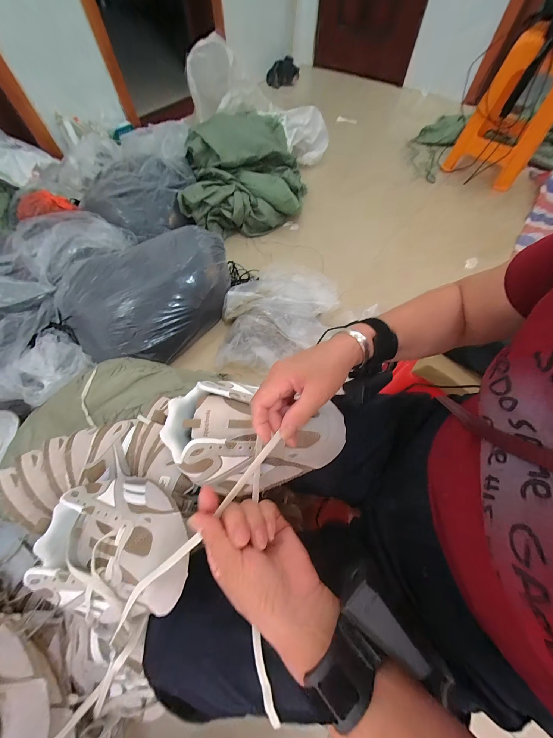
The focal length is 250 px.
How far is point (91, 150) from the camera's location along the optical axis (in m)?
1.145

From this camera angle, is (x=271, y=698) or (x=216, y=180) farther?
(x=216, y=180)

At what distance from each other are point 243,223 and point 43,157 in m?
1.061

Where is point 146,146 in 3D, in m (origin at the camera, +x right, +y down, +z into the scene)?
(-0.521, -0.893, 1.007)

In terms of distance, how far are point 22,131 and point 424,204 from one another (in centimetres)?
198.4

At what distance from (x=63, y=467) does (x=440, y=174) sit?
2053mm

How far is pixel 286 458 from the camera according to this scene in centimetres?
32.8

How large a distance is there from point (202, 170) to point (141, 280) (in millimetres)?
598

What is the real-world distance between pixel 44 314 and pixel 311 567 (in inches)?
40.27

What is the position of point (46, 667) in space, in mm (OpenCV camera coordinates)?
(-277, 359, 302)

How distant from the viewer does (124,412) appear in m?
0.555

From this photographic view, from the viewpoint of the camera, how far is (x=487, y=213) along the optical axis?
52.50 inches

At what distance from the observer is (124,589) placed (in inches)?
11.26

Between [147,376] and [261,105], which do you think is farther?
[261,105]

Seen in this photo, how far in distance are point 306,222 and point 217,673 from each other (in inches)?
54.28

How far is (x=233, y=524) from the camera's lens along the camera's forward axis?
0.228m

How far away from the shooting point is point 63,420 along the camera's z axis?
564mm

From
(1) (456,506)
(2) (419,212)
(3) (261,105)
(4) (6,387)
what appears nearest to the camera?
(1) (456,506)

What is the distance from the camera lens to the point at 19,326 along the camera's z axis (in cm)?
77.9

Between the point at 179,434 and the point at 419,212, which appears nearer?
the point at 179,434

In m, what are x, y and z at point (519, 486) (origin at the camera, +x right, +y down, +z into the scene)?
(0.158, 0.076, 0.163)

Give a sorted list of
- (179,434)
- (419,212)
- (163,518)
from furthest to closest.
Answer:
(419,212)
(179,434)
(163,518)

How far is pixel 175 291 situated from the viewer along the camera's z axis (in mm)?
781
